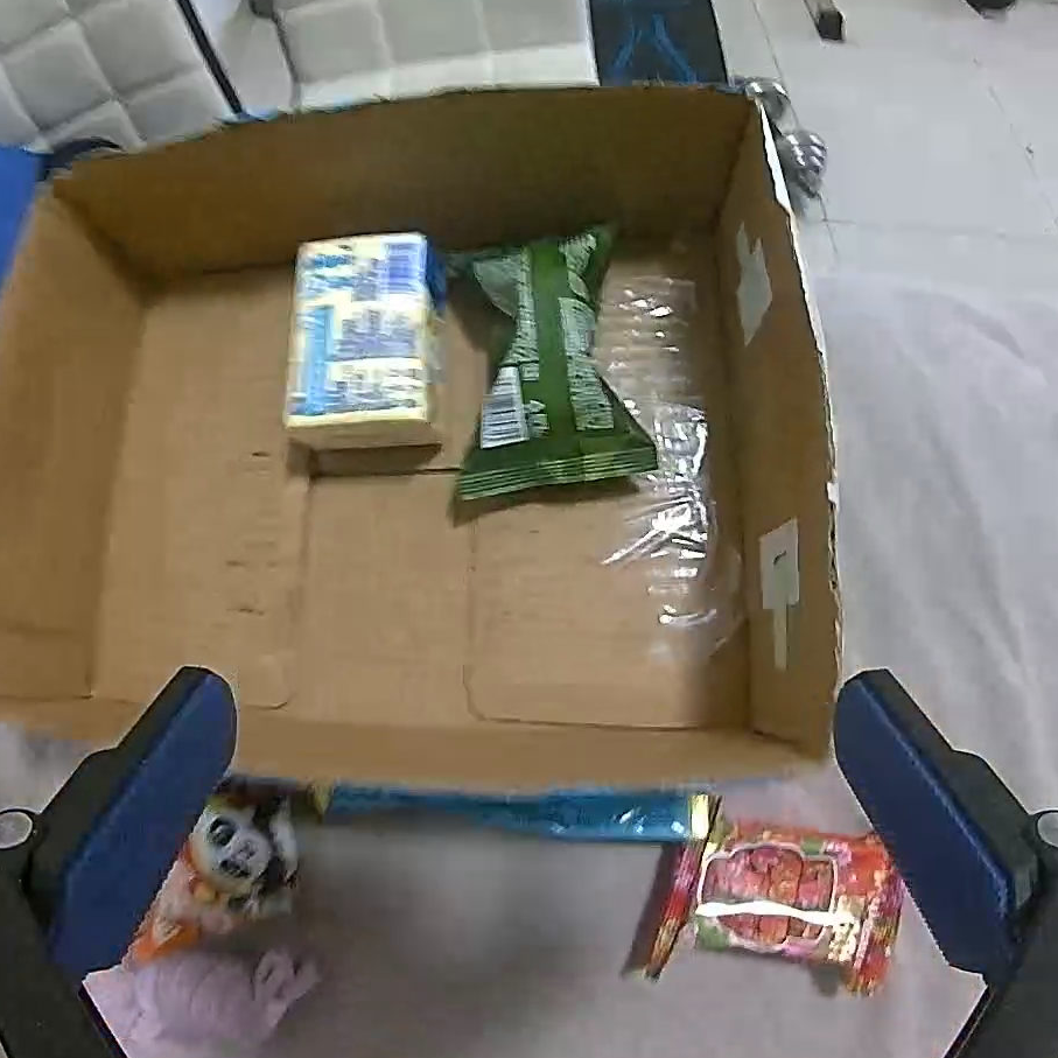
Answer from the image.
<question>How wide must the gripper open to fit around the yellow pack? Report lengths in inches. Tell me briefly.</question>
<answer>The true width of the yellow pack is 2.6 inches.</answer>
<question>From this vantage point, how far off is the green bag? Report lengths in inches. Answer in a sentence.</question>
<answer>Relative to the camera, the green bag sits at a depth of 11.5 inches.</answer>
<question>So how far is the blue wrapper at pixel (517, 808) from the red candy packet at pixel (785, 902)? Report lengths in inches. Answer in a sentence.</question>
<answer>The distance from the blue wrapper to the red candy packet at pixel (785, 902) is 4.6 inches.</answer>
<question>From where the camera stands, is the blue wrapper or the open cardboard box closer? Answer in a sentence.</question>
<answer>Looking at the blue wrapper and the open cardboard box, the camera sits closer to the blue wrapper.</answer>
